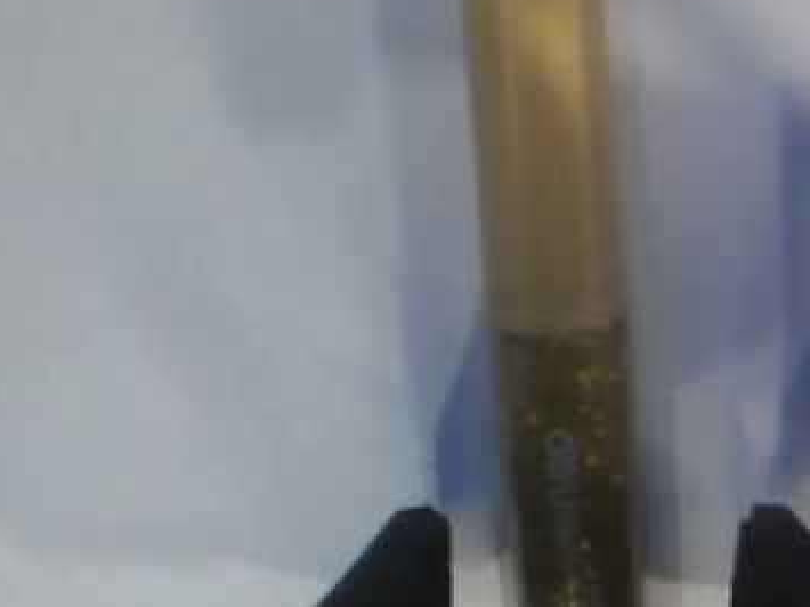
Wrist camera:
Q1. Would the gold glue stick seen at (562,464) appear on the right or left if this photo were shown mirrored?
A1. Left.

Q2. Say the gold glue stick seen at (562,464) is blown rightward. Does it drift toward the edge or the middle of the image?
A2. The edge.

